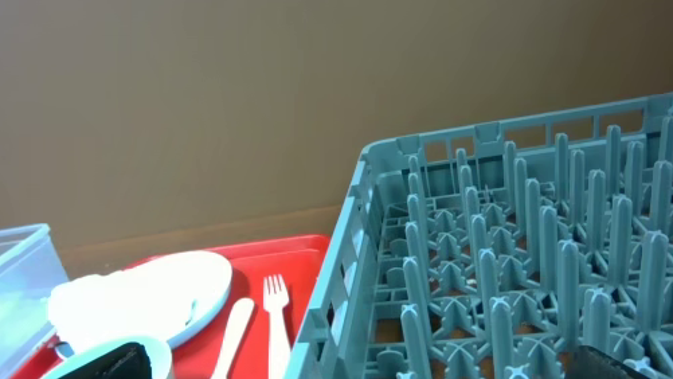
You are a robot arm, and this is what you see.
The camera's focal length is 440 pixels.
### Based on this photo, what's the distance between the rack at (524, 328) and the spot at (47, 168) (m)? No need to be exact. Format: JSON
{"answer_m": 0.70}

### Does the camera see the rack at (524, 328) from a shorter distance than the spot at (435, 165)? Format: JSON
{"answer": true}

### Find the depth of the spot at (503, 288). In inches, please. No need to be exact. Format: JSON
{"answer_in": 15}

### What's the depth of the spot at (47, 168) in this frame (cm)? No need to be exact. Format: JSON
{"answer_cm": 68}

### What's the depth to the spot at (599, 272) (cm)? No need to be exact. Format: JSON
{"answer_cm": 38}

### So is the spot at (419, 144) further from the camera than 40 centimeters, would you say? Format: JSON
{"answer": true}

